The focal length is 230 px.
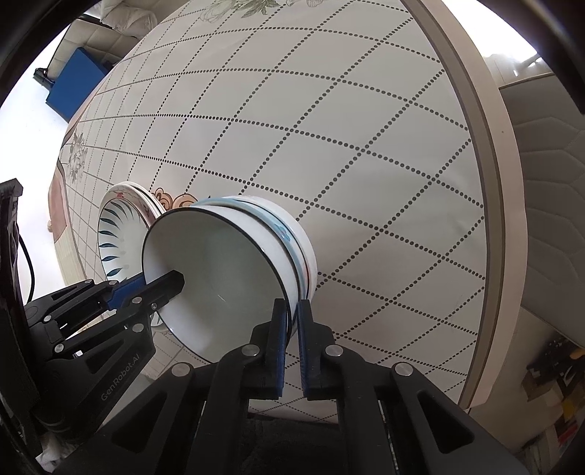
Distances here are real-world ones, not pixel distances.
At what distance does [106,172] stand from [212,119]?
252 millimetres

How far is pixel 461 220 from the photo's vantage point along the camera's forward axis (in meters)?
0.15

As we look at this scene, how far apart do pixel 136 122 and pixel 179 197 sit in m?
0.15

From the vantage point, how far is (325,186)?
0.596 feet

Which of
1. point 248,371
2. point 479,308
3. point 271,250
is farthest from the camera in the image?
point 479,308

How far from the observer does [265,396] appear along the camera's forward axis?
0.211ft

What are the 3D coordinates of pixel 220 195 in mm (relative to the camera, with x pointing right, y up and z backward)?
(-71, 53, -215)

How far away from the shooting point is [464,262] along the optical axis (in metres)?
0.16

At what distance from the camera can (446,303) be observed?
0.17 metres

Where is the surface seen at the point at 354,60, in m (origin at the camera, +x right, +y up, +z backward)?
(0.055, 0.163, -0.138)

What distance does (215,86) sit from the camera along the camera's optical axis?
182mm

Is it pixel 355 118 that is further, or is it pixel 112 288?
pixel 355 118

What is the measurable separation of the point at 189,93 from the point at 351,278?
0.26 m

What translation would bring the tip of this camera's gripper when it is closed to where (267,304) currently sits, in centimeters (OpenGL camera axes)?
(-1.7, -0.3, -2.4)

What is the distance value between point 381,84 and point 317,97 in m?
0.06

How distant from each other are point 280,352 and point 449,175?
0.588 feet

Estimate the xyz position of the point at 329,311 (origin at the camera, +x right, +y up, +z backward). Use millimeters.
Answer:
(38, -62, -213)

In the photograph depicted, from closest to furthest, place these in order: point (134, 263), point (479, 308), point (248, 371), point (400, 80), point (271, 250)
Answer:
point (248, 371)
point (271, 250)
point (400, 80)
point (479, 308)
point (134, 263)

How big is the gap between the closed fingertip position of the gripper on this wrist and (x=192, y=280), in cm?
7.8

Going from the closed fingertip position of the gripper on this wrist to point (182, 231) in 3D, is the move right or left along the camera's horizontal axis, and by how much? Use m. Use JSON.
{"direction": "left", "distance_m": 0.067}

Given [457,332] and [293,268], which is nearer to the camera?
[293,268]

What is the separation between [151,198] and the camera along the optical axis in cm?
20.2

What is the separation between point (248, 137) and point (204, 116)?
63mm

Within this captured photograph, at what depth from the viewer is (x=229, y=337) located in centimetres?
16.2

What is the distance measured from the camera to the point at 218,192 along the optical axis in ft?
0.70

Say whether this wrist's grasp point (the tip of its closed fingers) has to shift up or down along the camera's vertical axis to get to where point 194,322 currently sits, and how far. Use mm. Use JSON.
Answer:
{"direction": "down", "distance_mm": 19}
